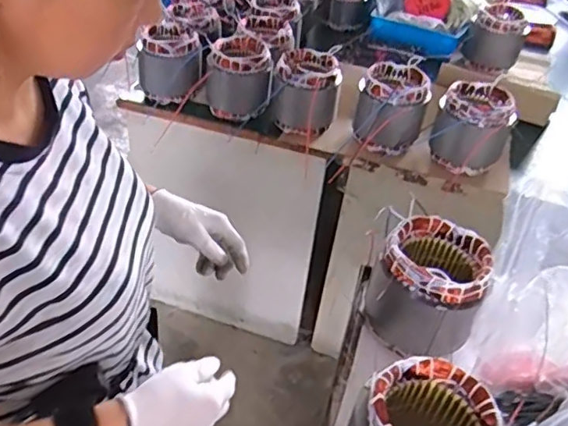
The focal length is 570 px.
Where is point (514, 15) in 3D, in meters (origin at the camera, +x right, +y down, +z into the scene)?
(0.716, -0.616, 1.838)

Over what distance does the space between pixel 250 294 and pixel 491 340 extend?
3.613 ft

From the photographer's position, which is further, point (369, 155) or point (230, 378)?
point (369, 155)

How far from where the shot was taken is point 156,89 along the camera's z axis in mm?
1518

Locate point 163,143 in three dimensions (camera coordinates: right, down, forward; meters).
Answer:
(-0.311, -0.180, 1.463)

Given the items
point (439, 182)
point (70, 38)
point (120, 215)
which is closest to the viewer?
point (70, 38)

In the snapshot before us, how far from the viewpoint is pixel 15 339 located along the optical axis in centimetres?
47.1

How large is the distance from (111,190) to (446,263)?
0.525m

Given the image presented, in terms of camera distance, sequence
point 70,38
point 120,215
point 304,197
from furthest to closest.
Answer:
point 304,197
point 120,215
point 70,38

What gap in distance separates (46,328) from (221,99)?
1.054 metres

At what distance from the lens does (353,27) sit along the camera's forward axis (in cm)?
203.7

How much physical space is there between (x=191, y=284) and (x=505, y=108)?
1095mm

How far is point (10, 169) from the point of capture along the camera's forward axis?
0.447m

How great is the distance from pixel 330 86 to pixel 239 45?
28.2 centimetres

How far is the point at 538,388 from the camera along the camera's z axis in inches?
32.21

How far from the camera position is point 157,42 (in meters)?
1.428

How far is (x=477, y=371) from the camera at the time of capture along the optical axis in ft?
2.660

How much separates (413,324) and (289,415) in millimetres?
1071

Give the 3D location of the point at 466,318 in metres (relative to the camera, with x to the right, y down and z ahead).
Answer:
(0.257, 0.149, 0.826)

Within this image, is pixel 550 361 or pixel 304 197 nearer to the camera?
pixel 550 361

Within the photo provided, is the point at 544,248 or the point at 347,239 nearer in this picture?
the point at 544,248

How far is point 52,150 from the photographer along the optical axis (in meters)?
0.509

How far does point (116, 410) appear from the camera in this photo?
1.665 feet
